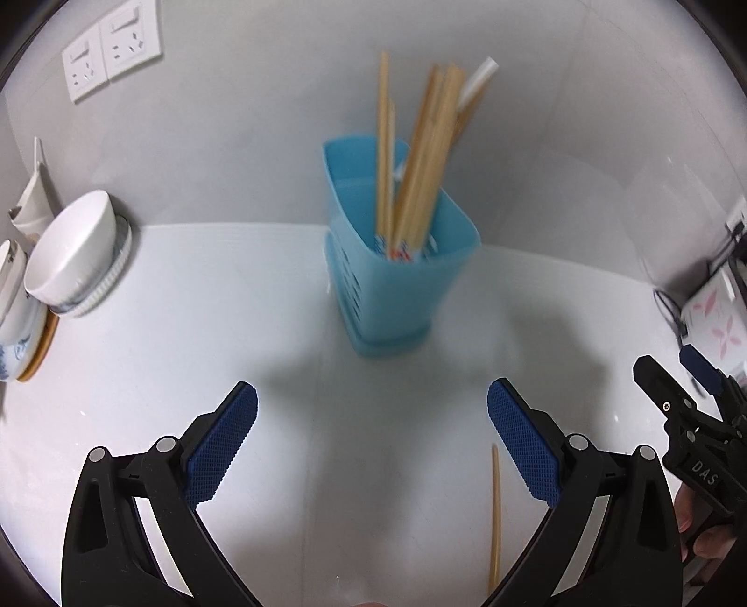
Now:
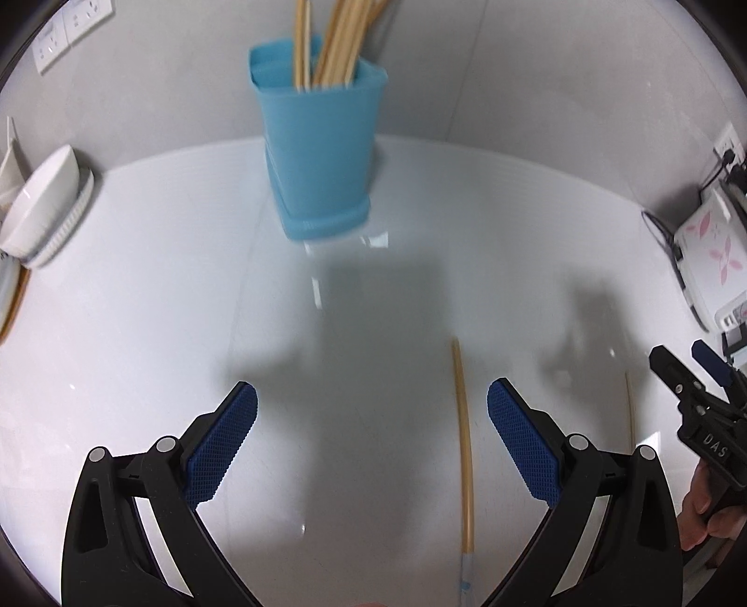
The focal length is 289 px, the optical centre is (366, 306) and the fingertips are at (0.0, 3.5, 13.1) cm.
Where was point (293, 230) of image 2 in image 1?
[361, 348]
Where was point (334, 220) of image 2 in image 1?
[399, 337]
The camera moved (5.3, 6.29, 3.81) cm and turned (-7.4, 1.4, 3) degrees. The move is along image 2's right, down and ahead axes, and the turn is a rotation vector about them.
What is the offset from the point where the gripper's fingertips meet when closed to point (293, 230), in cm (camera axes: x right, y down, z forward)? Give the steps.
Same point in image 1: (361, 348)
Lens distortion: small
With the camera's turn undone = (361, 348) rotated by (7.4, -1.4, -3) degrees = (355, 311)
Disparity in y = 311 − 230 = 81 px
Pixels from centre = 311 − 306 = 5 px
Depth = (focal length × move down − pixels from centre × move ahead) / disparity = (289 × 6.29 − 5 × 3.81) / 81 = (1817.81 − 19.05) / 81 = 1798.76 / 81 = 22.2 cm
Right of the camera ≈ -5.9 cm
Down from the camera ≈ -6.2 cm
From the fingertips = (right, down, depth) − fingertips = (-5.9, -6.2, 22.2) − (0.0, 3.5, 13.1) = (-5.9, -9.7, 9.1) cm
Between the fingers? no
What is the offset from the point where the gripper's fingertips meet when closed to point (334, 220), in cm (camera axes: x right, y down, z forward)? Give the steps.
Same point in image 1: (399, 337)
Lens distortion: small
With the camera's turn undone = (399, 337) rotated by (7.4, -1.4, -3) degrees = (392, 298)
Disparity in y = 298 − 220 = 78 px
Pixels from centre = 298 − 306 = -8 px
Depth = (focal length × move down − pixels from centre × move ahead) / disparity = (289 × 6.29 − (-8) × 3.81) / 78 = (1817.81 − (-30.48)) / 78 = 1848.29 / 78 = 23.7 cm
Right of the camera ≈ -2.7 cm
Down from the camera ≈ -7.4 cm
From the fingertips = (right, down, depth) − fingertips = (-2.7, -7.4, 23.7) − (0.0, 3.5, 13.1) = (-2.7, -10.9, 10.6) cm
Between the fingers? no
